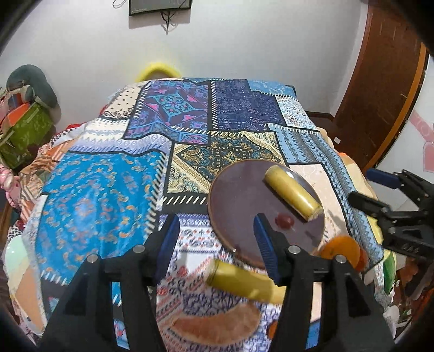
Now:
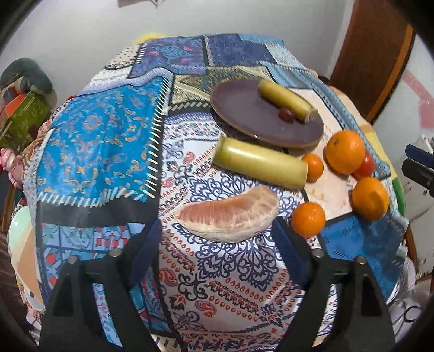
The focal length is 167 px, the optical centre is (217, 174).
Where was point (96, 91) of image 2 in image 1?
[90, 150]
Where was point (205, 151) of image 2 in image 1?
[198, 265]
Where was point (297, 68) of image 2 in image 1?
[307, 129]
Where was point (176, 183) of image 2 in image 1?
[170, 293]
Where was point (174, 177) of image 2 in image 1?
[169, 287]
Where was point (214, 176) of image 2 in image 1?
[205, 291]
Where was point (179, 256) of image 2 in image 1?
out of view
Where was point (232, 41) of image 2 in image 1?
[241, 91]
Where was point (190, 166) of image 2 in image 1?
[184, 281]
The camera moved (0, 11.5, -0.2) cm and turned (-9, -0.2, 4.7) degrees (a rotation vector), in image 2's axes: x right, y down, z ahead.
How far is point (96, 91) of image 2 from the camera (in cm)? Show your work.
In image 1: (90, 150)
Lens distortion: too large to triangulate
Depth ~ 26.3 cm
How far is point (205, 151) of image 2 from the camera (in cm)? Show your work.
In image 1: (198, 265)
Lens distortion: too large to triangulate
Depth ~ 20.6 cm
